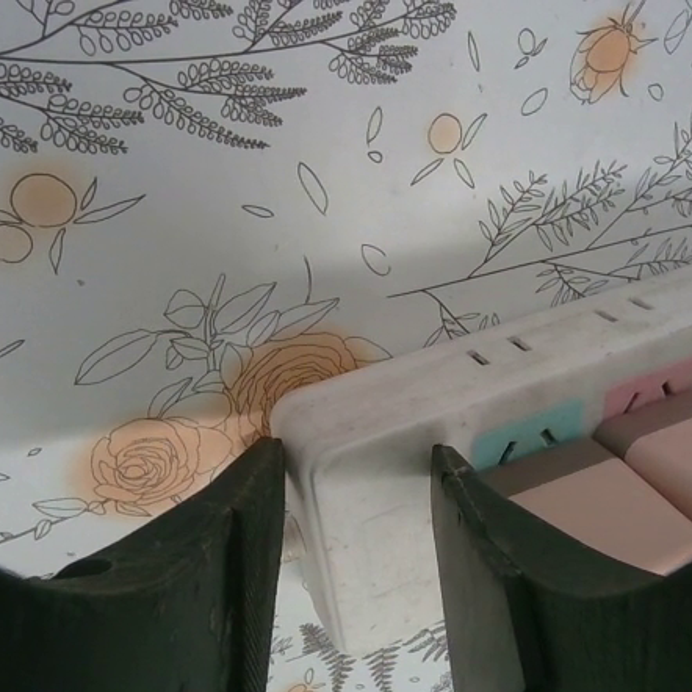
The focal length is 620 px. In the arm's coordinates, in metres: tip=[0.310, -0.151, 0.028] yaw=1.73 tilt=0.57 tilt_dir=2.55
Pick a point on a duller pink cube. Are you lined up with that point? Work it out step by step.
Duller pink cube: pixel (561, 472)
Where the gripper would land: (356, 454)
Gap right in the picture ≈ 0.047 m
Gap up in the picture ≈ -0.006 m
Picture right, in the arm's axes = (cos(yaw), sin(yaw)) = (cos(1.73), sin(1.73)) = (-0.159, 0.987)
Picture up, in the arm's axes = (-sin(yaw), cos(yaw)) = (-0.987, -0.159)
Move = gap right × picture right + gap up × picture up = 0.047 × (-0.159, 0.987) + (-0.006) × (-0.987, -0.159) = (-0.002, 0.047) m
New position = tip + move = (0.310, -0.151) + (-0.002, 0.047) = (0.308, -0.104) m
Distance to move = √((-0.002)² + 0.047²) = 0.047 m
Lined up (within 0.02 m)? 0.047 ≥ 0.02, so no
